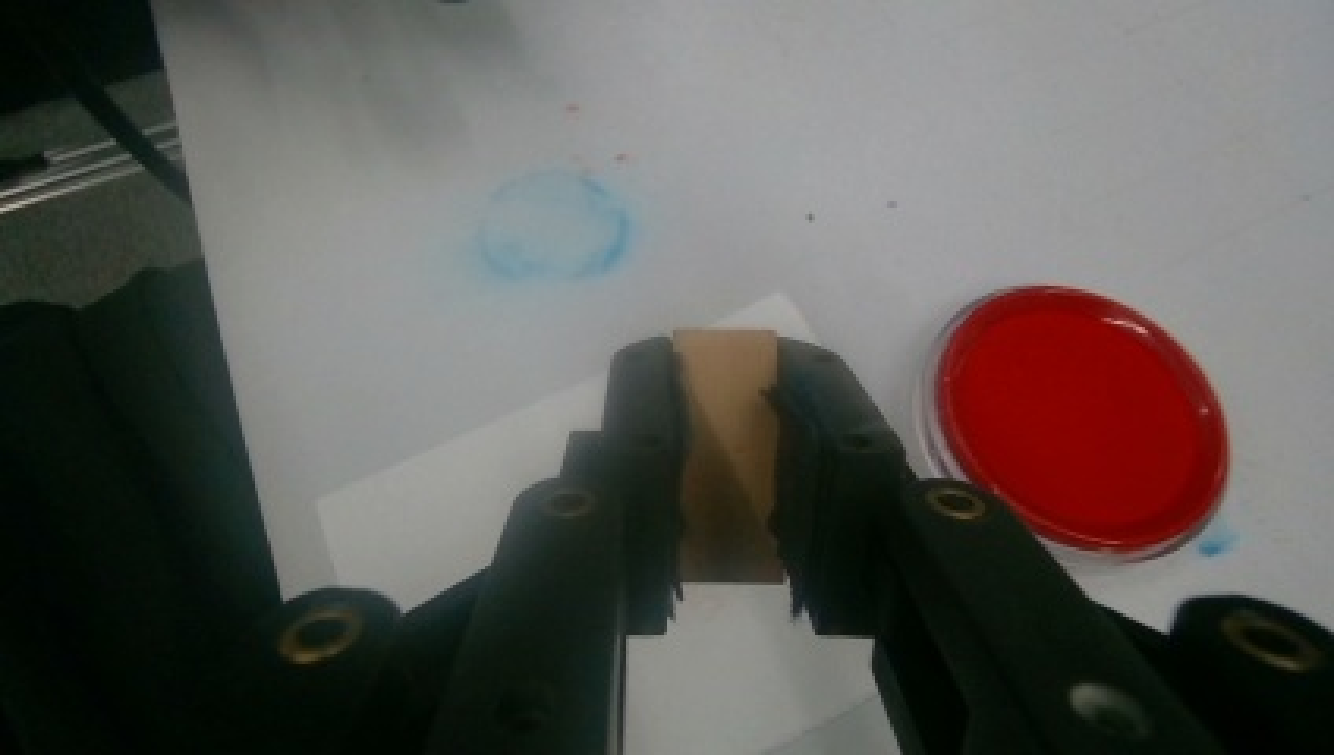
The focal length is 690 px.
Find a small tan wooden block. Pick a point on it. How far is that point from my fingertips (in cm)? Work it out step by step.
Where the fingertips would meet: at (720, 417), depth ≈ 11.2 cm
Small tan wooden block: at (728, 357), depth ≈ 9.7 cm
Ahead = object depth - fingertip depth = 9.7 - 11.2 = -1.5 cm
Right of the fingertips ≈ 0.0 cm
Down from the fingertips ≈ -0.9 cm
Total distance = sqrt(ahead^2 + right^2 + down^2) = sqrt((-1.5)^2 + 0.0^2 + (-0.9)^2) = 1.7 cm
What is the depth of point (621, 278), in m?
0.215
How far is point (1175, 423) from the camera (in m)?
0.182
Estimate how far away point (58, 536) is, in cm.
18.9
